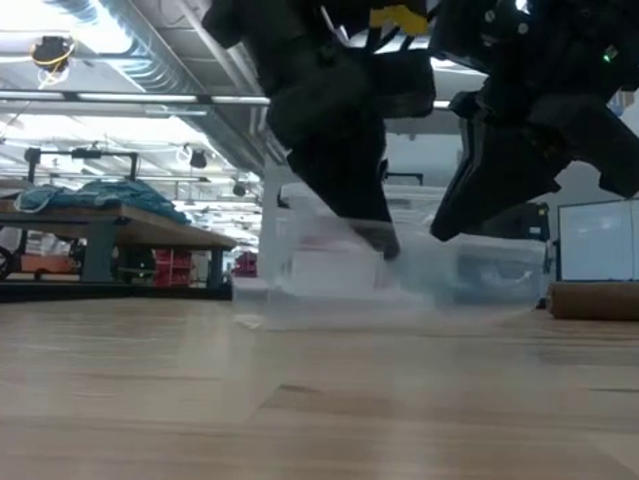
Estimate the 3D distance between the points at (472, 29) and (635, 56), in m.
0.097
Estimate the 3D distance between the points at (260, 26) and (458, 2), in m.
0.139
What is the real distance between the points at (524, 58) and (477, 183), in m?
0.073
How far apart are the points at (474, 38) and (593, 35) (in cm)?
6.9
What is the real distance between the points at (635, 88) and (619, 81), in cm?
1.0
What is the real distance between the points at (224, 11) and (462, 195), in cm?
21.1
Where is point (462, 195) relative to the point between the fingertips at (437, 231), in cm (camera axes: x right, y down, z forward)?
1.3, -2.2, -2.1
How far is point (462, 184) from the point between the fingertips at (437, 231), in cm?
3.8
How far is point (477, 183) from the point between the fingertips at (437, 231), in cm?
4.4
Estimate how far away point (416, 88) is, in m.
0.290
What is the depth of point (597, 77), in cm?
24.1
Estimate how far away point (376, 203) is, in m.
0.283
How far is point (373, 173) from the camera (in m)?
0.279
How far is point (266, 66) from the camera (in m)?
0.300
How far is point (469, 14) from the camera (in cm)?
22.1
